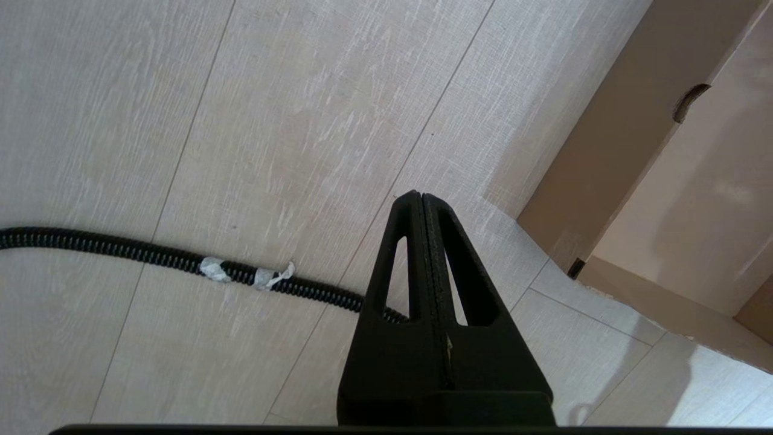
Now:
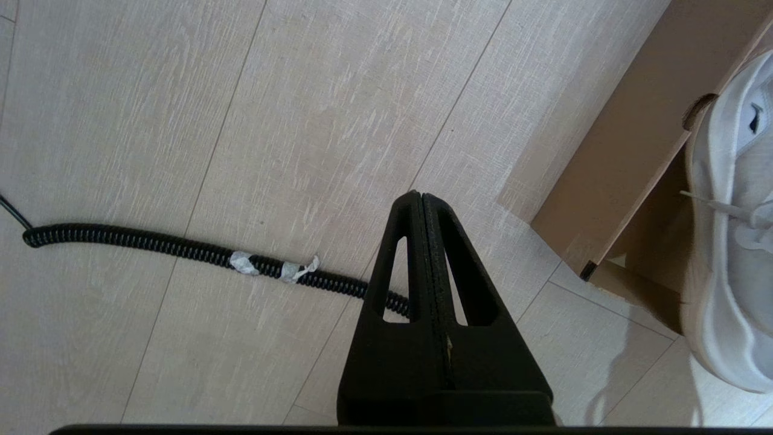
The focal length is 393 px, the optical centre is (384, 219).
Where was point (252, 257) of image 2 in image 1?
[224, 263]
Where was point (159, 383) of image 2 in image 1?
[127, 393]
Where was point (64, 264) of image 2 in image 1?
[21, 270]
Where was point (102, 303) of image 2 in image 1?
[64, 310]
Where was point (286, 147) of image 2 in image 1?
[259, 149]
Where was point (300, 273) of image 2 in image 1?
[274, 280]
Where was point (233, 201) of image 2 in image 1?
[203, 205]
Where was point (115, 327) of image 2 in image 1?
[78, 335]
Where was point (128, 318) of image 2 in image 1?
[92, 325]
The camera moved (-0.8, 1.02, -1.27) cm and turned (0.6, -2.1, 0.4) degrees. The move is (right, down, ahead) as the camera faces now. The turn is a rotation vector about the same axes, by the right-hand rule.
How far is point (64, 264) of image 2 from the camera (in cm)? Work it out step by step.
Same point in image 1: (21, 270)
Lens distortion: small
Corrected for the turn = (21, 270) rotated by (-0.6, 2.1, -0.4) degrees = (47, 275)
Shift in x = 47 - 64 = -17 px
Pixels from centre = 47 - 384 = -337 px
Depth = (focal length · move right - pixels from centre · move ahead) / shift = (393 · (-0.8) - (-337) · (-1.27)) / (-17) = (-314.4 - 427.99) / (-17) = -742.39 / (-17) = 43.7 cm
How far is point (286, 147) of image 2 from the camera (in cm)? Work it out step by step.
Same point in image 1: (259, 149)
Lens distortion: small
Corrected for the turn = (259, 149) rotated by (-0.6, 2.1, -0.4) degrees = (274, 155)
Shift in x = 274 - 286 = -12 px
Pixels from centre = 274 - 384 = -110 px
Depth = (focal length · move right - pixels from centre · move ahead) / shift = (393 · (-0.8) - (-110) · (-1.27)) / (-12) = (-314.4 - 139.7) / (-12) = -454.1 / (-12) = 37.8 cm
